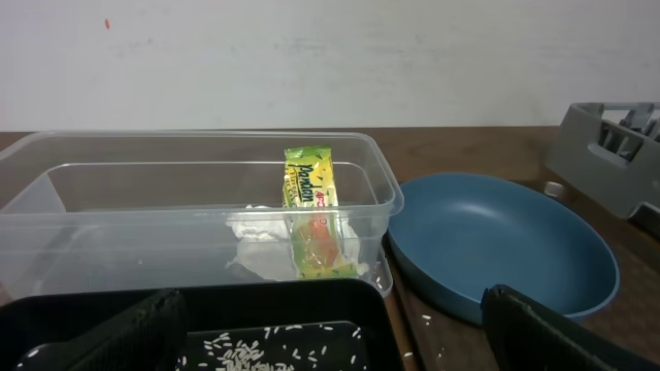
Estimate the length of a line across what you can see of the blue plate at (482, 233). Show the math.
Physical size ≈ 19.3 cm
Edges: (393, 248), (607, 248)
Apparent size = 607 - 393 = 214 px
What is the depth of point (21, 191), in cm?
27.8
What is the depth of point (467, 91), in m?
0.63
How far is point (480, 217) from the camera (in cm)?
38.8
